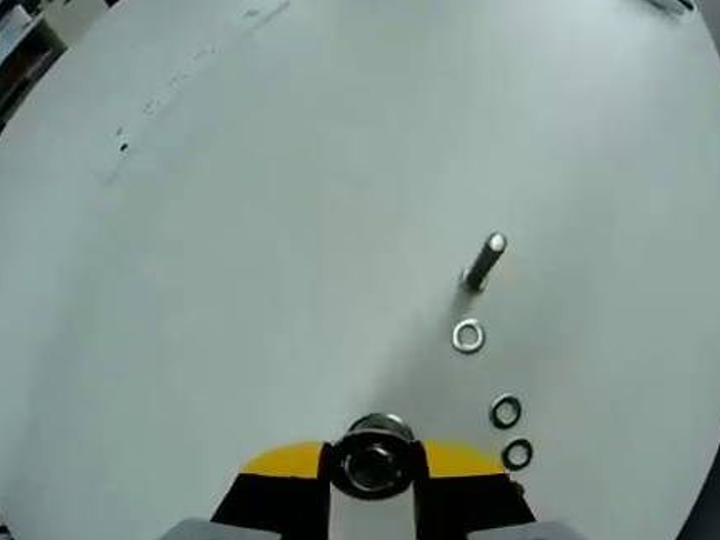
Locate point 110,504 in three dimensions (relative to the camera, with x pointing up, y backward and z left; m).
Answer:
(-0.178, -0.176, 0.197)

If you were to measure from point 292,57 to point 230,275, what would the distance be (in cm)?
21.9

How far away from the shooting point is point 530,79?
0.25 meters

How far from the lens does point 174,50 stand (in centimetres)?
33.5

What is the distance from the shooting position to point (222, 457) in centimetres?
18.4

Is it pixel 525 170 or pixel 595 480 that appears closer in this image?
pixel 595 480

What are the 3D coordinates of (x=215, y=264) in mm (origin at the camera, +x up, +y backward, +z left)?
(5, -226, 98)

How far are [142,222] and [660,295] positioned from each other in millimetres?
401

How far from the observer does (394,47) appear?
279 mm

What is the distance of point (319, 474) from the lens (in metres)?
0.08

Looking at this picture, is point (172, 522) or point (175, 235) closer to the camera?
point (172, 522)

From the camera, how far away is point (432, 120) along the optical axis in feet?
0.80

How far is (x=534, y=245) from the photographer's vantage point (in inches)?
8.07

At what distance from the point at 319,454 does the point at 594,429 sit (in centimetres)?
17.4

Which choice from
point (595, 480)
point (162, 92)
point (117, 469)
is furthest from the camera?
point (162, 92)

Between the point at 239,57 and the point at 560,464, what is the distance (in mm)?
439

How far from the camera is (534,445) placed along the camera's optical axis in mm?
167

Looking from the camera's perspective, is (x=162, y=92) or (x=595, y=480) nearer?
(x=595, y=480)

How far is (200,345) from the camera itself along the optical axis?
0.21 metres

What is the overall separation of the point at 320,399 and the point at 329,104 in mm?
218

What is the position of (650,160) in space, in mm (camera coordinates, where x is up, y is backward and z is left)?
(99, -216, -249)

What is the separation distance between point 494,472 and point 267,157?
245 mm

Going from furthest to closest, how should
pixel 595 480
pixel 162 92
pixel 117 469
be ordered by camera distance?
pixel 162 92
pixel 117 469
pixel 595 480
